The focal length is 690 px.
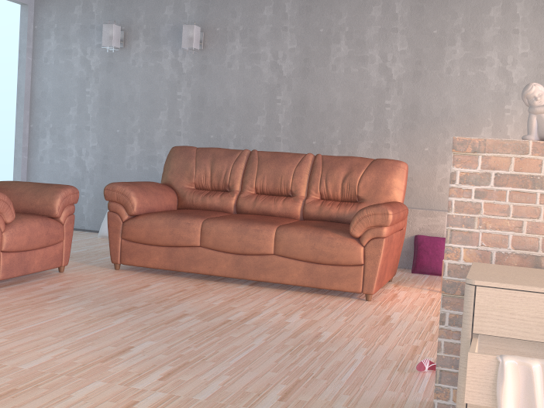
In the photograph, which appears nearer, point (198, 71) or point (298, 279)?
point (298, 279)

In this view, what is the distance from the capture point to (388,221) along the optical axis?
4481 mm

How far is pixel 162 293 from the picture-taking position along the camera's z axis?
14.8 ft

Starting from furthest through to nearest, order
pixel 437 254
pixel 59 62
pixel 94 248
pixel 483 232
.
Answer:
pixel 59 62, pixel 94 248, pixel 437 254, pixel 483 232

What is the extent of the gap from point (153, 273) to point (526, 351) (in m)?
3.47

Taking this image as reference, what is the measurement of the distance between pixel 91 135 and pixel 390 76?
318 cm

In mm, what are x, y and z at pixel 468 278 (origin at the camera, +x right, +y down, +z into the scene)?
(596, 226, 2062)

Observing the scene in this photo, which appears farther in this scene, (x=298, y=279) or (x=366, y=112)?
(x=366, y=112)

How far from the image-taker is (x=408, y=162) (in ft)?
20.2

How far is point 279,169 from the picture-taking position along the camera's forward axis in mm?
5489

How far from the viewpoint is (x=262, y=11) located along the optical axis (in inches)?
258

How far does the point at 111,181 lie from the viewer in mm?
7193

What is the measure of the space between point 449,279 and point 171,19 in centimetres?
513

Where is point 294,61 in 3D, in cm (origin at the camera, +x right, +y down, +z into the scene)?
(22, -135, 646)

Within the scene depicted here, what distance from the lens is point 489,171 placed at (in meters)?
2.44

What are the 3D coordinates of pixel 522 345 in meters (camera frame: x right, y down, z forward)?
(0.79, 0.45, 2.13)

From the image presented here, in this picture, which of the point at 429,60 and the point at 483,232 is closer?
the point at 483,232

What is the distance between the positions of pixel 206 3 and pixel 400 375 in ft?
15.6

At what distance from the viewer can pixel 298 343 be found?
3489 millimetres

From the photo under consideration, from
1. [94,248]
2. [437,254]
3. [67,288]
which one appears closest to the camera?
[67,288]

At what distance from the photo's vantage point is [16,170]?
7477 millimetres

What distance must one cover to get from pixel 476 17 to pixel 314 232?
2652mm

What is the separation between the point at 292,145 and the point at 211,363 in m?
3.67
